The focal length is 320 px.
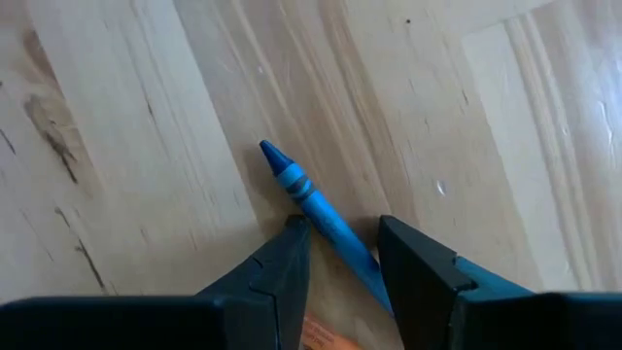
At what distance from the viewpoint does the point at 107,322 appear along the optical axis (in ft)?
0.11

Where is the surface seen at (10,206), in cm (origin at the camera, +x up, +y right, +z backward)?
(-0.9, -8.7, -8.9)

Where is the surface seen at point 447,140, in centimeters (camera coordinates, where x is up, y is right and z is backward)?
(1.1, 4.1, -9.8)

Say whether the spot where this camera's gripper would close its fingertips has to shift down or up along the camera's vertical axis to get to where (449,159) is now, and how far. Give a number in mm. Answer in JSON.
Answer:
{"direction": "up", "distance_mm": 23}

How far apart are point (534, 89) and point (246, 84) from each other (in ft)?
0.29

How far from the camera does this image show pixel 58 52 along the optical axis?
8.7cm

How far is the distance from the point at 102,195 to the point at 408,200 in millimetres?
91

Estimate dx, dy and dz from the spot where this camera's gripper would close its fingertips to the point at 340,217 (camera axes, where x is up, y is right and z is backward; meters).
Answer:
(0.005, -0.003, 0.012)

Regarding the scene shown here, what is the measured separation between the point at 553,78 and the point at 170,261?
132 millimetres

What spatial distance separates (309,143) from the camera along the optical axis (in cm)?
9.5

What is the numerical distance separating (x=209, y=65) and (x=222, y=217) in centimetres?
4.4

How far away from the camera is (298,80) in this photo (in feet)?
0.30

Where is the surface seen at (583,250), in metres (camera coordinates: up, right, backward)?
(-0.026, 0.090, -0.105)

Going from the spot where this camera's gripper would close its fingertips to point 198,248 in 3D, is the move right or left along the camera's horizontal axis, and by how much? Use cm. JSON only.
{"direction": "left", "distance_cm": 4.6}

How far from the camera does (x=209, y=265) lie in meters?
0.10

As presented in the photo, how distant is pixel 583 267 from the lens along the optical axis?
106 millimetres

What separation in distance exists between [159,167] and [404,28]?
3.28 inches

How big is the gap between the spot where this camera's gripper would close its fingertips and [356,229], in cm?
1.1

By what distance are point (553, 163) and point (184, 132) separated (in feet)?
0.38

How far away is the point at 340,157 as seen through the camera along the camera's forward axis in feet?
0.32

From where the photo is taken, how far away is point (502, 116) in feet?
0.33

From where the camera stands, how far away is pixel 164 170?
0.301 ft
